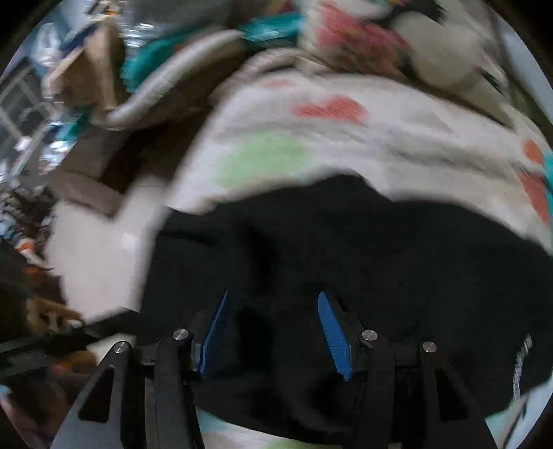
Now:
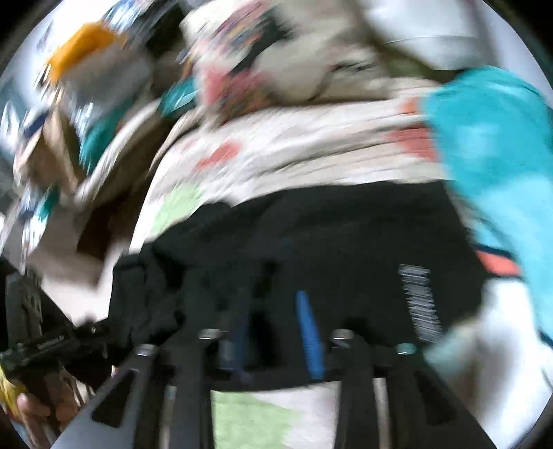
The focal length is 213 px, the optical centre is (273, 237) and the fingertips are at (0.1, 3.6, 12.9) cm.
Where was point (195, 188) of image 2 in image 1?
[299, 141]
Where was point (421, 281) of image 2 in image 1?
[524, 353]
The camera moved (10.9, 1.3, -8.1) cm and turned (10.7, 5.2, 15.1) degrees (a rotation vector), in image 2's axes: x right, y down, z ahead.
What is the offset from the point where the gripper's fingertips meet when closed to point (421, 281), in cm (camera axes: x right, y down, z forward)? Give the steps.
Match in image 1: (524, 353)
Lens distortion: too large to triangulate
Depth by eye ~ 13.0 cm
Right of the camera ~ 11.1 cm
Down from the camera ~ 3.3 cm
Offset = (right, down, depth) - fingertips = (11.1, 3.3, 13.0) - (0.1, 3.6, 12.9) = (11.0, -0.3, 0.1) cm
Would the fingertips close on that exact spot? no
